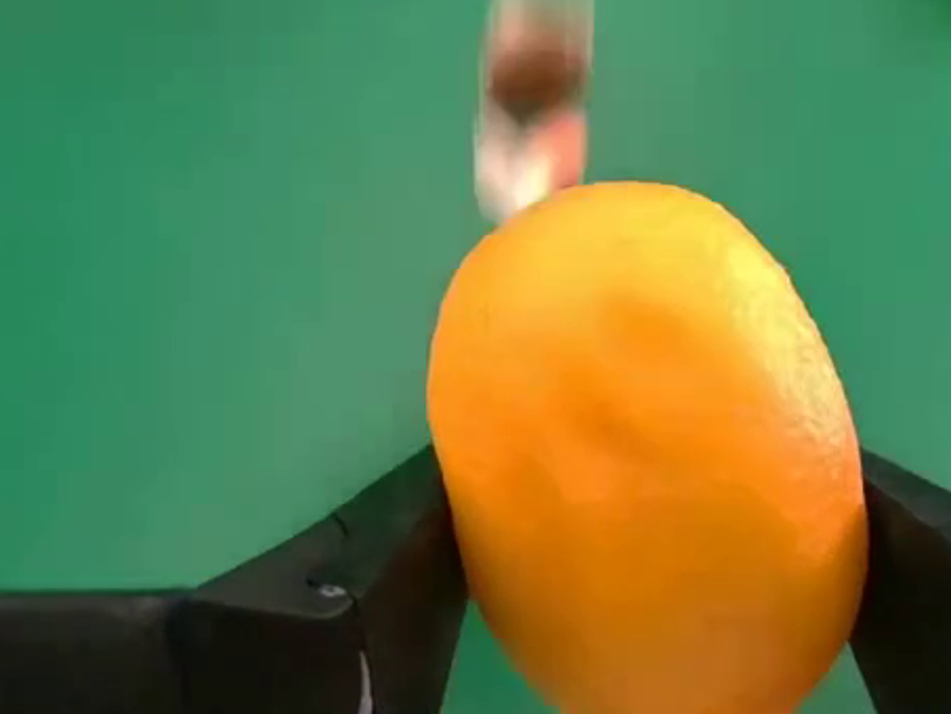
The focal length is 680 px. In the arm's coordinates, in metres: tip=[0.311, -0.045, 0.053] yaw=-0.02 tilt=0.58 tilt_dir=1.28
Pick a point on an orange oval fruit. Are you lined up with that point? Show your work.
Orange oval fruit: at (645, 450)
Going straight down, the gripper lands at: (629, 469)
Offset right in the picture ≈ -0.007 m, after correcting for the viewing angle (in raw pixels, the point is right of the landing spot)
Offset up in the picture ≈ 0.001 m
Picture right, in the arm's axes = (cos(yaw), sin(yaw)) = (cos(-0.02), sin(-0.02)) = (1.000, -0.020)
Picture up, in the arm's axes = (-sin(yaw), cos(yaw)) = (0.020, 1.000)
Move = offset right · picture right + offset up · picture up = -0.007 · (1.000, -0.020) + 0.001 · (0.020, 1.000) = (-0.007, 0.001) m
Target = tip + move = (0.311, -0.045) + (-0.007, 0.001) = (0.304, -0.044) m
Length of the move = √((-0.007)² + 0.001²) = 0.007 m
Lined up (within 0.02 m)? 0.007 < 0.02, so yes
